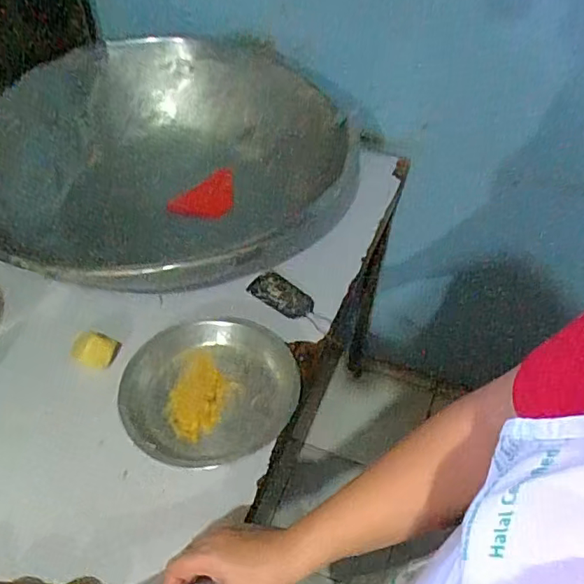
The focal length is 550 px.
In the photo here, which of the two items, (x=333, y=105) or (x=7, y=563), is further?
(x=333, y=105)

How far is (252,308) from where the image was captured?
0.822 metres

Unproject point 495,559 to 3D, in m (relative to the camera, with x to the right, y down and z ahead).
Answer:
(0.091, 0.120, 0.233)

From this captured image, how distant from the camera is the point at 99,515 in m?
0.631

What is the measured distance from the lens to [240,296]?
0.842 metres

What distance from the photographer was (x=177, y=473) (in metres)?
0.648

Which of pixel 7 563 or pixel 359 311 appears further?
pixel 359 311

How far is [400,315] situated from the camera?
0.806 m

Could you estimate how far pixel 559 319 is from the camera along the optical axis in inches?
28.88

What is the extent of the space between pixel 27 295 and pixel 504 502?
2.616 ft

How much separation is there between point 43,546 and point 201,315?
35.9cm

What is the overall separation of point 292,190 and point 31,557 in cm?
80.9

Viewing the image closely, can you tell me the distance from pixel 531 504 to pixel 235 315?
1.985 ft

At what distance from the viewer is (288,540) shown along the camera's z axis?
1.549ft

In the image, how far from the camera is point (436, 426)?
0.449m

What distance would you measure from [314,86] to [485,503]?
760 millimetres

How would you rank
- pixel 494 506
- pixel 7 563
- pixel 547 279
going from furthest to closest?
pixel 547 279, pixel 7 563, pixel 494 506

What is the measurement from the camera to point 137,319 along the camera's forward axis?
2.695 feet

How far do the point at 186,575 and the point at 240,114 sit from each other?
78.2 centimetres

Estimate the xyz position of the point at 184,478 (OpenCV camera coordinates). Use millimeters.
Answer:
(-132, 231, 646)

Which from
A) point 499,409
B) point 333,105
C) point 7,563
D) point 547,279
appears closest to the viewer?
point 499,409

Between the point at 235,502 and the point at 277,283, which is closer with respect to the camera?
the point at 235,502

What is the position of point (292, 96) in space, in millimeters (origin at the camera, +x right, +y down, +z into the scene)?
(-1, -309, 931)
